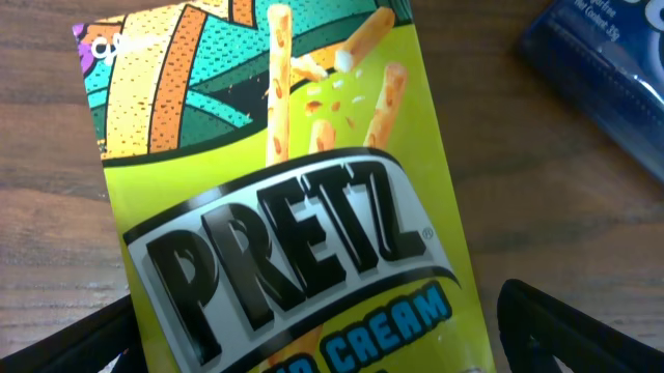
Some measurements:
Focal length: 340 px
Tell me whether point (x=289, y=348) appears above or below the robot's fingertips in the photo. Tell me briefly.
In the photo, point (x=289, y=348) is below the robot's fingertips.

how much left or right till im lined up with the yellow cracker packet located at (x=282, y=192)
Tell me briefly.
Should be 1.0 centimetres left.

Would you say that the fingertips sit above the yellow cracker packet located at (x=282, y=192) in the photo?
No.

